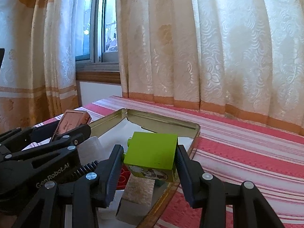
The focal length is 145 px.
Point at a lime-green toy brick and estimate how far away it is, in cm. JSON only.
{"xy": [151, 152], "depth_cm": 10.5}
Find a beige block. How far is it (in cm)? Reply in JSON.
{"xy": [139, 196], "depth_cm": 10.8}
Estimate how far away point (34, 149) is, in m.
0.09
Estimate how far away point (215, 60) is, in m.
0.38
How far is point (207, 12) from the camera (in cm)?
32.2
